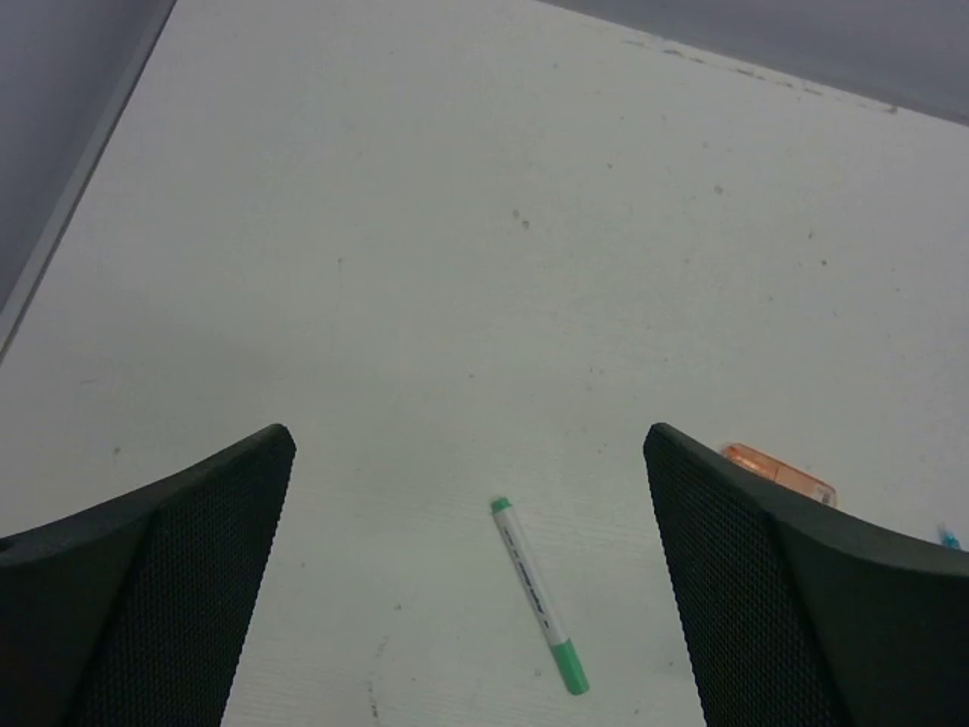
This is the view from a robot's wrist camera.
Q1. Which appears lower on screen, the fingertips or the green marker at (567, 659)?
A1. The green marker at (567, 659).

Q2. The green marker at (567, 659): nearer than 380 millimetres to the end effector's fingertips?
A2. Yes.

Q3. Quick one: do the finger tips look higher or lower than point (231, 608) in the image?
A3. Higher.

